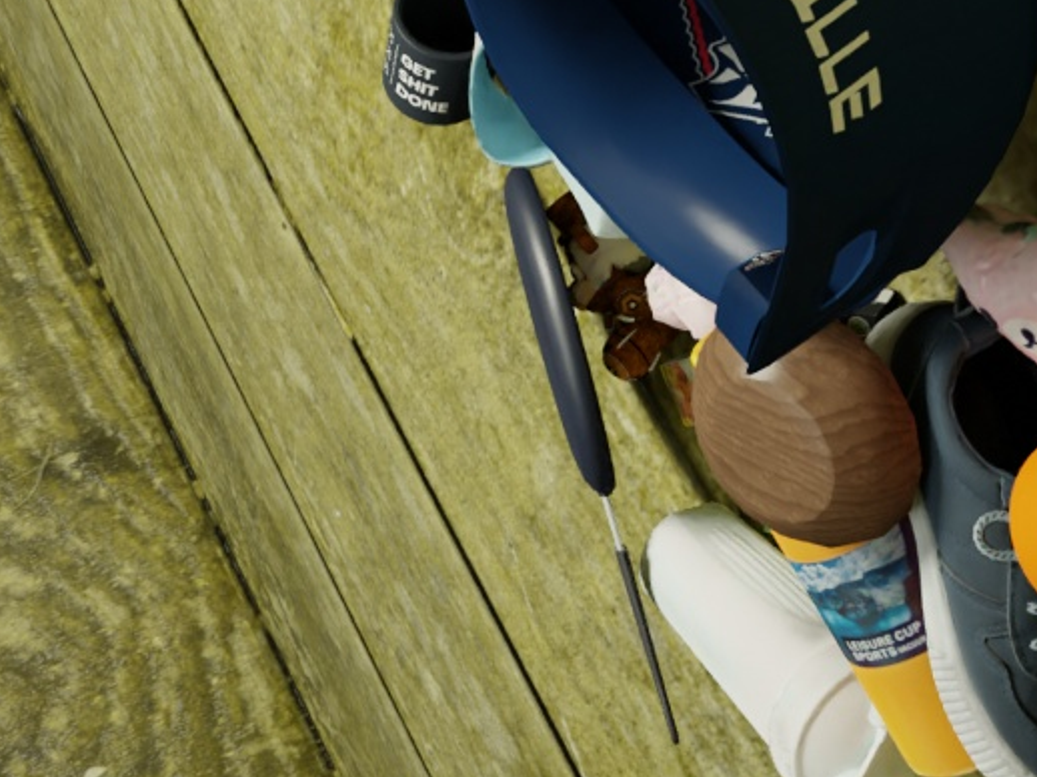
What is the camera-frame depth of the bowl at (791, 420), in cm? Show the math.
Edges: (694, 431), (917, 431)
Real size across the view ≈ 9.6 cm
Size in pixels = 917 - 694 = 223 px
Focal length ≈ 1840 px
Depth = focal length · real size / size in pixels = 1840 · 9.6 / 223 = 79.2 cm
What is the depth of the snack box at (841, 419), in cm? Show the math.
Edges: (847, 323), (838, 546)
Real size across the view ≈ 11.2 cm
Size in pixels = √((847 - 838)² + (546 - 323)²) = 223 px
Depth = focal length · real size / size in pixels = 1840 · 11.2 / 223 = 92.4 cm
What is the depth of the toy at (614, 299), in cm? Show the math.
Edges: (568, 192), (652, 373)
Real size across the view ≈ 11.7 cm
Size in pixels = √((652 - 568)² + (373 - 192)²) = 200 px
Depth = focal length · real size / size in pixels = 1840 · 11.7 / 200 = 107.6 cm
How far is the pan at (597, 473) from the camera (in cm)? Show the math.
Edges: (528, 172), (669, 738)
Real size across the view ≈ 34.5 cm
Size in pixels = √((669 - 528)² + (738 - 172)²) = 583 px
Depth = focal length · real size / size in pixels = 1840 · 34.5 / 583 = 108.9 cm
